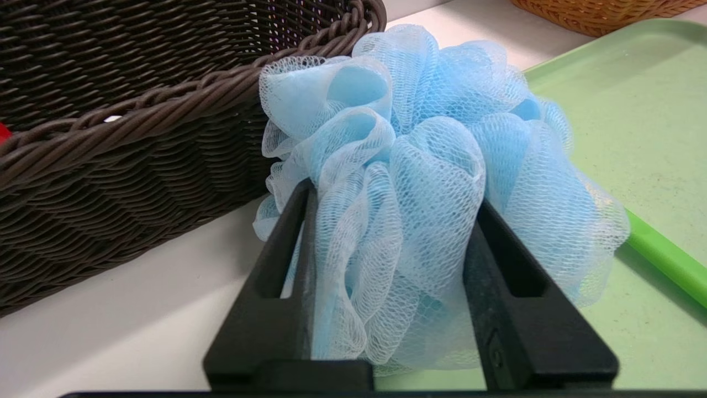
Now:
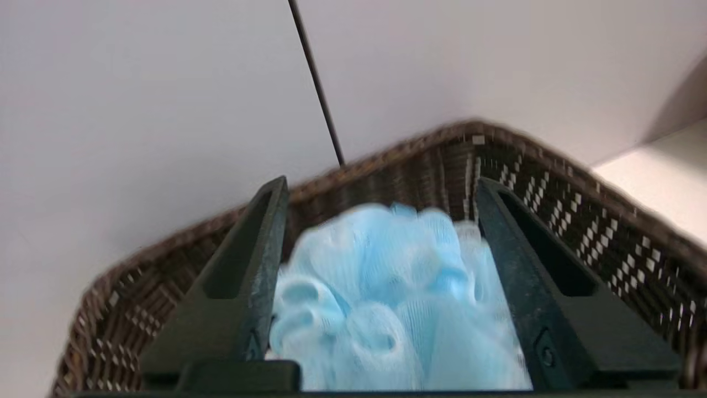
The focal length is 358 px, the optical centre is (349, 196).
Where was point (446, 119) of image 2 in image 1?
out of view
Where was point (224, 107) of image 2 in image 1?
out of view
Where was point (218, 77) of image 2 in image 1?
out of view
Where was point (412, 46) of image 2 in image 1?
out of view
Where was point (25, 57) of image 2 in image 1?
out of view
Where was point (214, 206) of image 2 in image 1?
out of view
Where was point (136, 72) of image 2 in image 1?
out of view
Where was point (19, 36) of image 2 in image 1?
out of view
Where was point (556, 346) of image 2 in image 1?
on the gripper
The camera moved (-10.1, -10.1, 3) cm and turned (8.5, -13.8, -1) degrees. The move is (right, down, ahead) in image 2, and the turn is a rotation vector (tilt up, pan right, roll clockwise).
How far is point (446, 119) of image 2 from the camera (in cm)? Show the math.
Match in image 1: out of view, so can't triangulate
Depth: about 26.1 cm
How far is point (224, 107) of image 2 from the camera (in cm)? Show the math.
Match in image 1: out of view, so can't triangulate
Depth: about 20.7 cm
